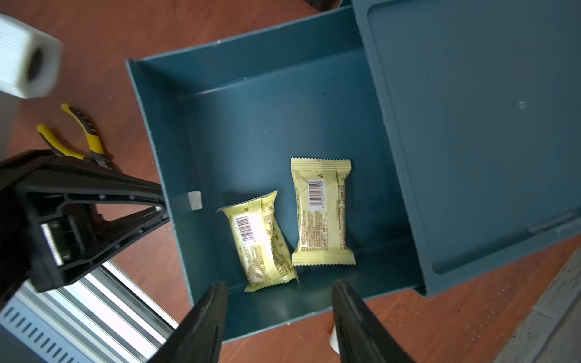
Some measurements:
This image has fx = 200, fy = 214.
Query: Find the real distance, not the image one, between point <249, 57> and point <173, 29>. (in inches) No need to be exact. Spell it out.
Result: Ten inches.
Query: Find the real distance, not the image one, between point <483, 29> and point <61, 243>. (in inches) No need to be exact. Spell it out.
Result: Twelve inches.
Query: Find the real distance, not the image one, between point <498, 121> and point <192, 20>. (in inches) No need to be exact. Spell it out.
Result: Sixteen inches.
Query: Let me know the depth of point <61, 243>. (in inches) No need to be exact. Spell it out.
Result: Five inches.
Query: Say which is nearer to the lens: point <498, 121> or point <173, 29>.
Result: Point <498, 121>.
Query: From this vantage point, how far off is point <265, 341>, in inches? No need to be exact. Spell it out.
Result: Fourteen inches.
